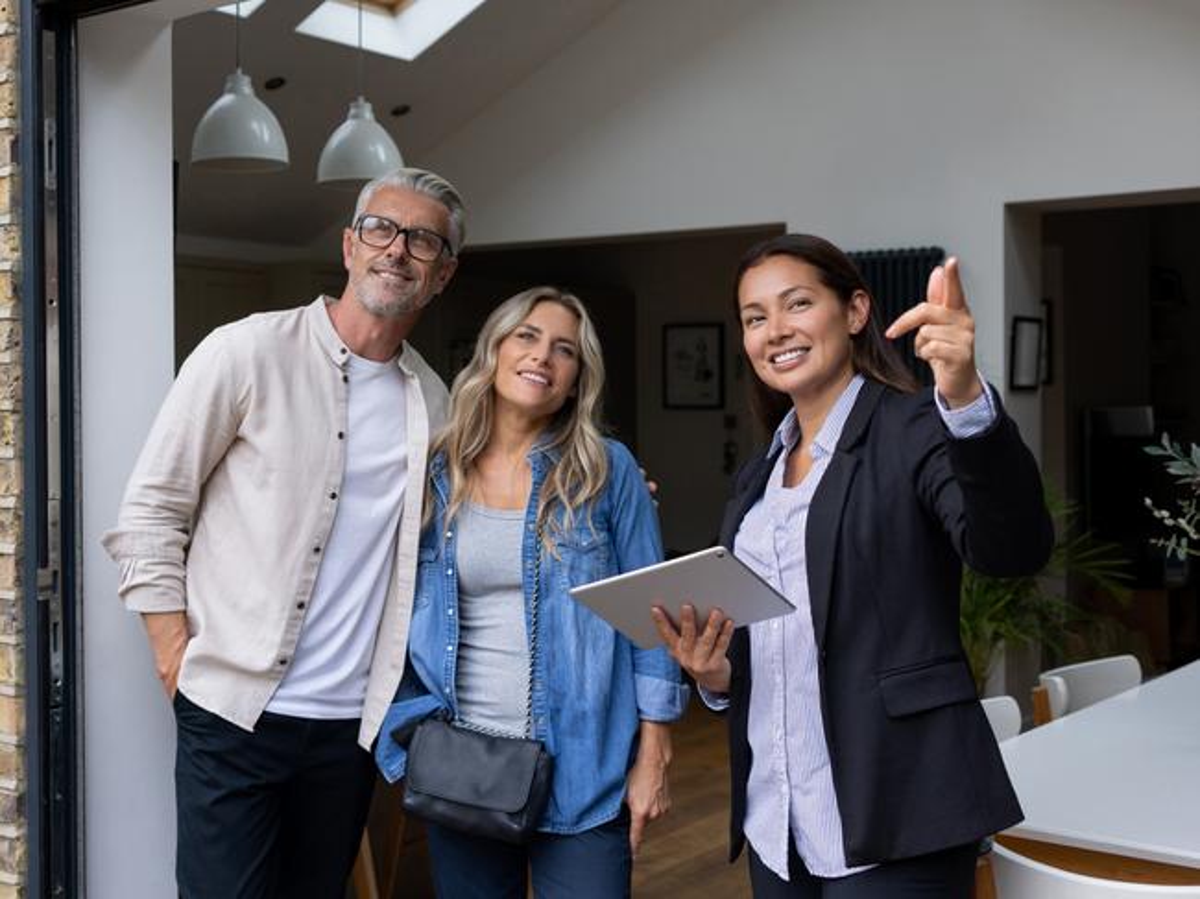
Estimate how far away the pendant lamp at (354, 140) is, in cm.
493.4
